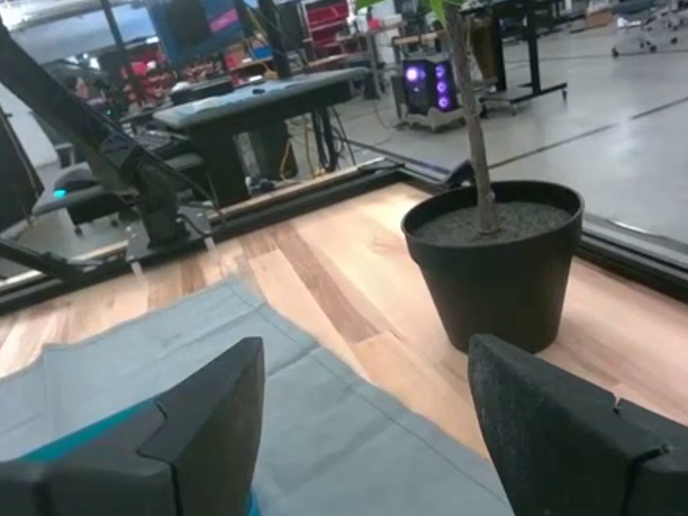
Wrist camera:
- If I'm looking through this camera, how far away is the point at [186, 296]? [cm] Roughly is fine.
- 58 centimetres
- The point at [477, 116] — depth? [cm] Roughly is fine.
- 34 centimetres
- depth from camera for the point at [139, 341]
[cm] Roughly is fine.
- 51 centimetres
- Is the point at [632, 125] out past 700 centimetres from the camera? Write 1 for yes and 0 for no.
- 0
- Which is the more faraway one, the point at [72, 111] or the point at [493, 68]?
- the point at [493, 68]
